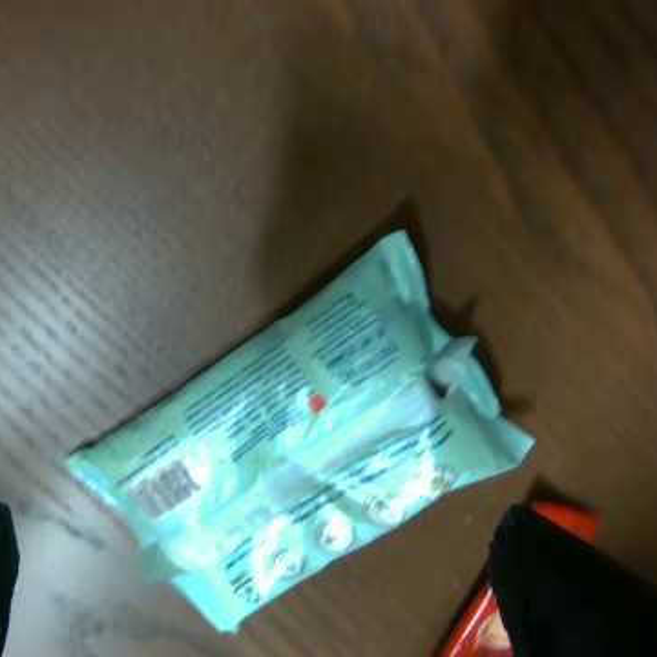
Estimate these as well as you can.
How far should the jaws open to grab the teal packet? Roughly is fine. 0.08 m
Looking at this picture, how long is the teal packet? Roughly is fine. 0.13 m
